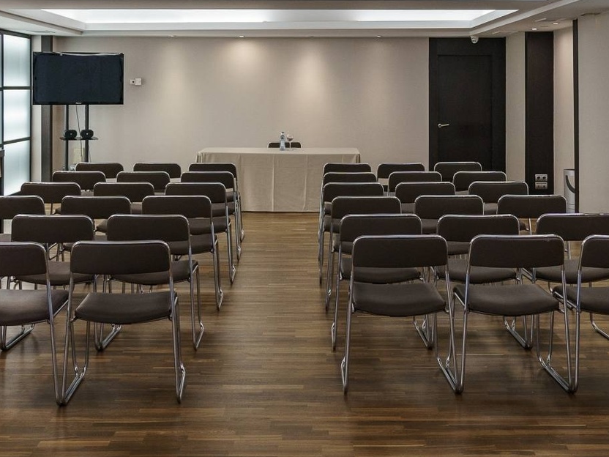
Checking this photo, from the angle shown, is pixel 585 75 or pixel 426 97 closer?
pixel 585 75

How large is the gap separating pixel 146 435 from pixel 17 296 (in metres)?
1.24

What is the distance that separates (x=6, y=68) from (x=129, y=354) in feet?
29.2

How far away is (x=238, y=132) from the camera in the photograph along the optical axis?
15906 millimetres

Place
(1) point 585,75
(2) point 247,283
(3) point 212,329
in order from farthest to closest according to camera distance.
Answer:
1. (1) point 585,75
2. (2) point 247,283
3. (3) point 212,329

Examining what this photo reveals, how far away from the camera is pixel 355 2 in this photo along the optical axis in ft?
31.7

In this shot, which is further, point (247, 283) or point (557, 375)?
point (247, 283)

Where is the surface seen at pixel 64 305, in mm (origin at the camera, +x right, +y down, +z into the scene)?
(-1290, 415, 5365)

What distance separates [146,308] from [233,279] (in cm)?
332

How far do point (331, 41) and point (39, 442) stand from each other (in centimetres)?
1211

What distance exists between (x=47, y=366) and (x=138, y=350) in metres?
0.59

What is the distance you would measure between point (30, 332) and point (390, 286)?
2445mm

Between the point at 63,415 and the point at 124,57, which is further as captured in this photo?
the point at 124,57

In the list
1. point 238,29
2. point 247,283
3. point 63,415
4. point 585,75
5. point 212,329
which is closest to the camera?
point 63,415

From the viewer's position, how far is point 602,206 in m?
10.5

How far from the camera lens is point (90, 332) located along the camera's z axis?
21.1 feet

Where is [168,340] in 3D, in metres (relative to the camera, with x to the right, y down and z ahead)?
(-0.86, 0.70, 6.28)

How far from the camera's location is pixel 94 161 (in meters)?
16.0

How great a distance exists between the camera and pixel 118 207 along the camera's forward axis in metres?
7.24

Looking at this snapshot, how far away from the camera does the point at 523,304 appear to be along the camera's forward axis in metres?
5.11

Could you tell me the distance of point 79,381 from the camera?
5231 mm

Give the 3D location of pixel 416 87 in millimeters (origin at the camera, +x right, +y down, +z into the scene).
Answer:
(1786, -2241, 15891)

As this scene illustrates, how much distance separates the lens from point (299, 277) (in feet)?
27.8
